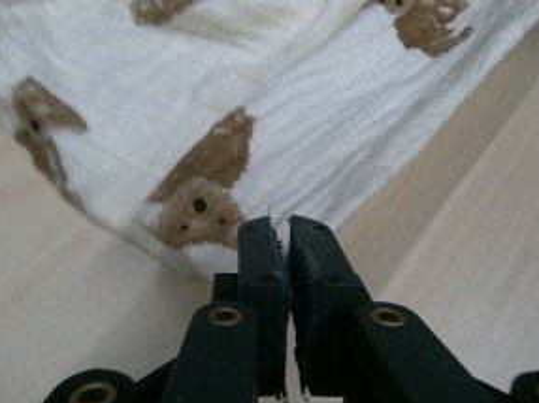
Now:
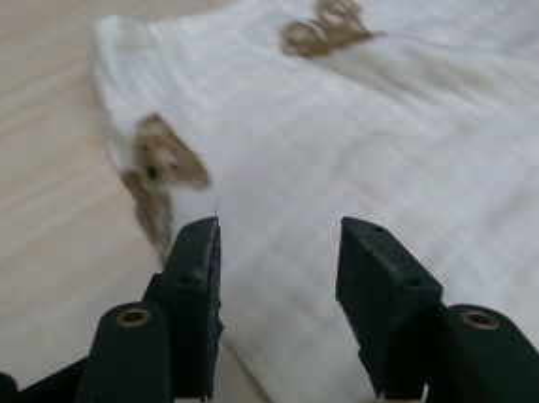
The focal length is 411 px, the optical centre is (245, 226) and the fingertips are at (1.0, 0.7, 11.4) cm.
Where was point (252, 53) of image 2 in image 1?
[110, 26]
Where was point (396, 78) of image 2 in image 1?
[229, 27]
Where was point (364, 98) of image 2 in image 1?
[207, 47]
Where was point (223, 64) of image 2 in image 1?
[85, 38]
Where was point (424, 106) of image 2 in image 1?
[257, 44]
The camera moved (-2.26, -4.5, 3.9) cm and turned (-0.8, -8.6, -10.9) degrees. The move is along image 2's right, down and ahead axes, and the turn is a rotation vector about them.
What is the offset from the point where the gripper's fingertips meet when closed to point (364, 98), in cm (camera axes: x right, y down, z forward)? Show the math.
Match in image 1: (207, 47)
Lens distortion: small
With the camera's turn undone = (207, 47) rotated by (0.8, 8.6, 10.9) degrees = (304, 41)
Disparity in x = 304 - 364 = -60 px
Pixels from centre = 304 - 245 = 59 px
Depth = (focal length × move right - pixels from centre × move ahead) / disparity = (411 × (-2.26) - 59 × 3.9) / (-60) = (-928.86 - 230.1) / (-60) = -1158.96 / (-60) = 19.3 cm
Right of the camera = (x - centre x) × depth / focal length = (364 - 245) × 19.3 / 411 = 5.6 cm
Down from the camera = (y - centre y) × depth / focal length = (98 - 226) × 19.3 / 411 = -6.0 cm
From the fingertips = (right, down, depth) - fingertips = (5.6, -6.0, 19.3) - (1.0, 0.7, 11.4) = (4.6, -6.7, 7.9) cm
If I closed now, would that point be between the fingertips? no
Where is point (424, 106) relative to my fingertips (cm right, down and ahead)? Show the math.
Match in image 1: (257, 44)
Lens distortion: small
With the camera's turn undone = (257, 44) rotated by (0.8, 8.6, 10.9) degrees = (355, 45)
Disparity in x = 355 - 424 = -69 px
Pixels from centre = 355 - 245 = 110 px
Depth = (focal length × move right - pixels from centre × move ahead) / disparity = (411 × (-2.26) - 110 × 3.9) / (-69) = (-928.86 - 429) / (-69) = -1357.86 / (-69) = 19.7 cm
Right of the camera = (x - centre x) × depth / focal length = (424 - 245) × 19.7 / 411 = 8.6 cm
Down from the camera = (y - centre y) × depth / focal length = (106 - 226) × 19.7 / 411 = -5.8 cm
From the fingertips = (right, down, depth) - fingertips = (8.6, -5.8, 19.7) - (1.0, 0.7, 11.4) = (7.6, -6.5, 8.3) cm
If I closed now, would that point be between the fingertips? no
